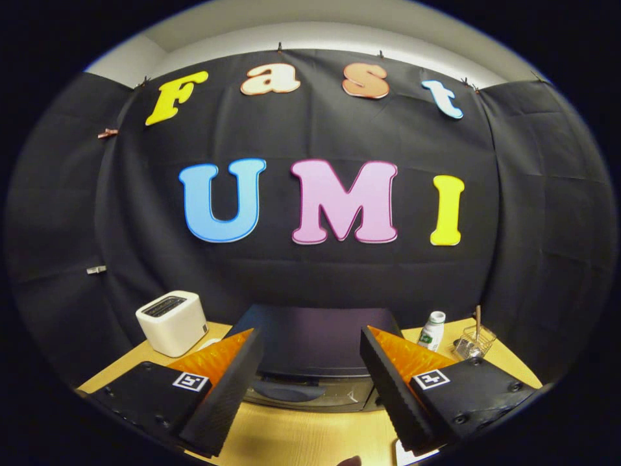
Give me the range from the camera to the dark toaster oven at pixel [312, 341].
33.2 centimeters

Please tell me the depth of the small white bottle at pixel [432, 330] as seen from the camera.
37.1 centimeters

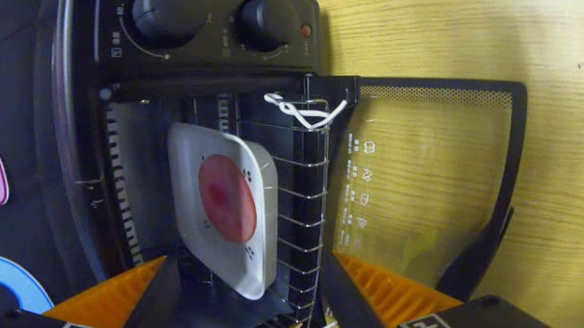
Give me the range from the camera to the black toaster oven at pixel [196, 31].
12.4 centimeters

Please tell me the depth of the point at [17, 86] as seen from the camera.
38.3 centimeters

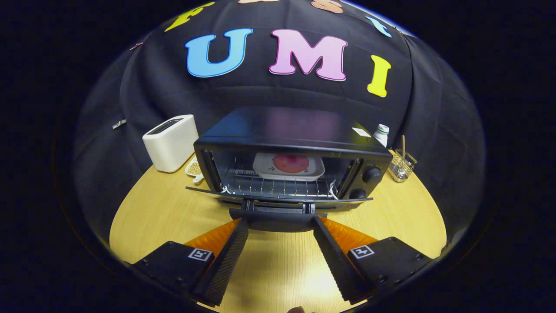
Give me the range from the camera to the white boxy toaster at pixel [171, 141].
35.6 centimeters

Please tell me the depth of the black toaster oven at pixel [296, 139] as seen from the camera.
20.2 centimeters

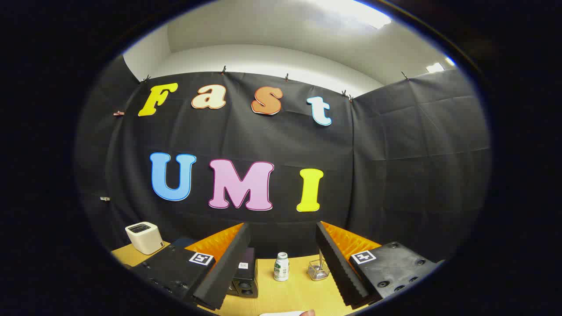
Give me the range from the camera to the small bottle at pixel [281, 267].
39.4 centimeters

Please tell me the depth of the point at [179, 233] as seen from the camera.
58.8 centimeters

